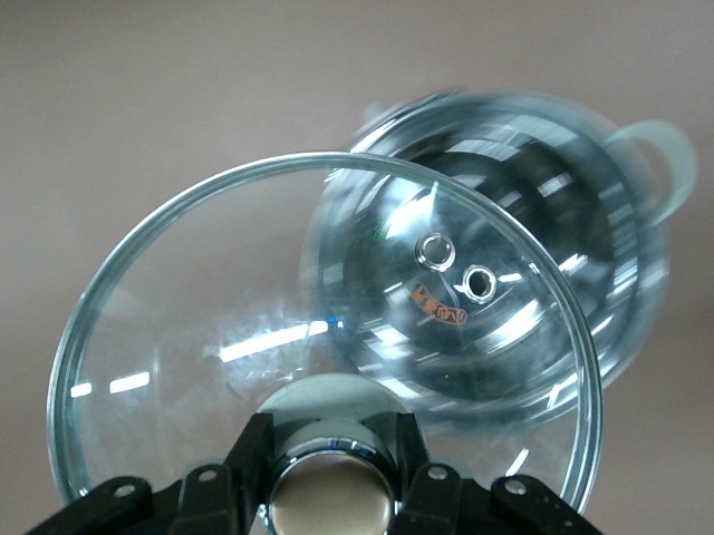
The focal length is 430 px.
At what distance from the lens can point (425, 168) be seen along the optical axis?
197 mm

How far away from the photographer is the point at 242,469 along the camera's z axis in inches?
4.75

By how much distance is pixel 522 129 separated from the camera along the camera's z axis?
350 mm

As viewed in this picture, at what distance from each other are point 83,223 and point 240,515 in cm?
40.7

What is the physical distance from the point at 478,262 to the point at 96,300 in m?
0.200

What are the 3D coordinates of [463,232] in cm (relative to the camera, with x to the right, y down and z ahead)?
(5.3, -2.0, 22.1)

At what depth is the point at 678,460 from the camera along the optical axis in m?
0.458

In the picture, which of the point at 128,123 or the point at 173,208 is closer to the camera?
the point at 173,208

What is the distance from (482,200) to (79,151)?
1.298ft

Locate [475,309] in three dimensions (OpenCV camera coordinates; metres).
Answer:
(0.077, 0.025, 0.287)

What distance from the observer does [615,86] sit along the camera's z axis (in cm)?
38.4

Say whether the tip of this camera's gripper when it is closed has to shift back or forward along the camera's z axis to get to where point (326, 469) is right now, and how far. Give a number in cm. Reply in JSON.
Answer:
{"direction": "back", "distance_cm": 3.8}

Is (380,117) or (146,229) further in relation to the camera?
(380,117)

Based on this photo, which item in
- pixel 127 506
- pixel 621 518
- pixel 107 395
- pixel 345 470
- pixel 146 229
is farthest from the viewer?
pixel 621 518

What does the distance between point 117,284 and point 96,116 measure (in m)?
0.295

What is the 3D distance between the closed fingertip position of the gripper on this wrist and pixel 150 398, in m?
0.113

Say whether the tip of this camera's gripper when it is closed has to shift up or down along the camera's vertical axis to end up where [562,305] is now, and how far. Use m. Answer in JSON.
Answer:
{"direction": "up", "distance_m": 0.046}

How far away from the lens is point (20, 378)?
1.507ft

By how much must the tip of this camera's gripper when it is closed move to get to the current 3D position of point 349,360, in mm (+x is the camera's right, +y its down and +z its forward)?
(3, -3, 126)

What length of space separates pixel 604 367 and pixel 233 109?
1.452 feet

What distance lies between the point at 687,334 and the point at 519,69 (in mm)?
310

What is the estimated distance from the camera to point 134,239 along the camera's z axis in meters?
0.183

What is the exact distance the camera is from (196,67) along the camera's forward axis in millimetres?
390

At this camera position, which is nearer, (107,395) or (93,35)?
(107,395)

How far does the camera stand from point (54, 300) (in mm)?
440

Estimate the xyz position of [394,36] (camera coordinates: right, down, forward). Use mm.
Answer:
(30, -209, 380)

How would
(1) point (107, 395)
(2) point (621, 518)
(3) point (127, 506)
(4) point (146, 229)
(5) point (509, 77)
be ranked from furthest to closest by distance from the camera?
(2) point (621, 518) → (5) point (509, 77) → (1) point (107, 395) → (4) point (146, 229) → (3) point (127, 506)
